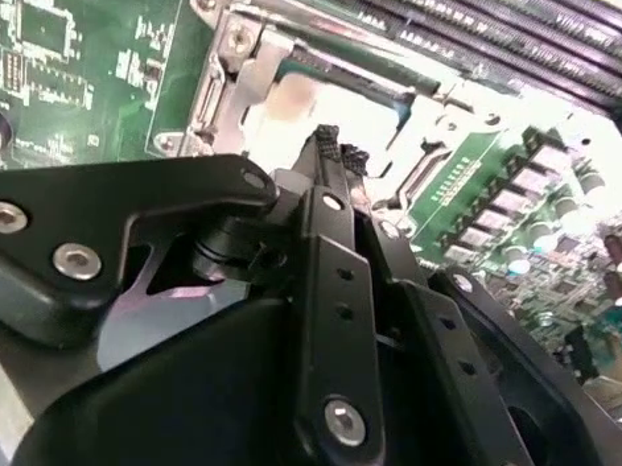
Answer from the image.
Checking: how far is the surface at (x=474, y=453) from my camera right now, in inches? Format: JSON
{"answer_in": 2.7}
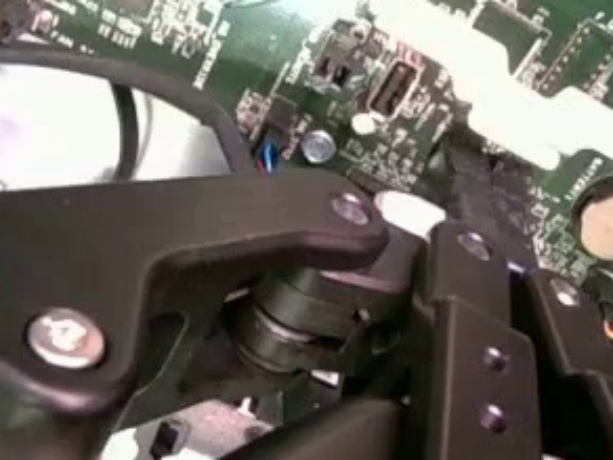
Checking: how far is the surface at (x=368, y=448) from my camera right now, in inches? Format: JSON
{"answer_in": 3.2}
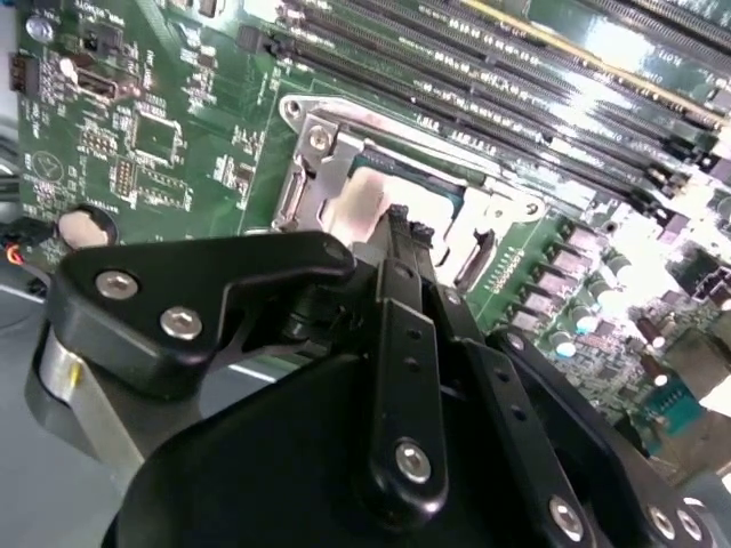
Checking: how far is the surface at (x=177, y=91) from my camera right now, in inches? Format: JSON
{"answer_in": 6.2}
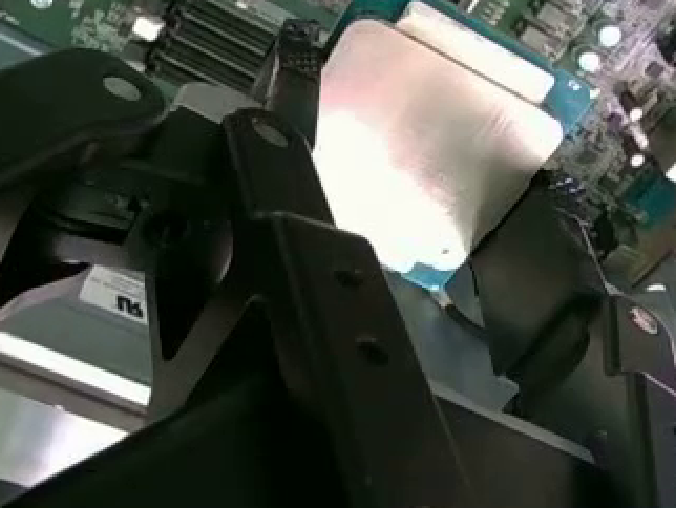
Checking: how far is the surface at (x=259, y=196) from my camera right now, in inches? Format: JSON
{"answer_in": 3.8}
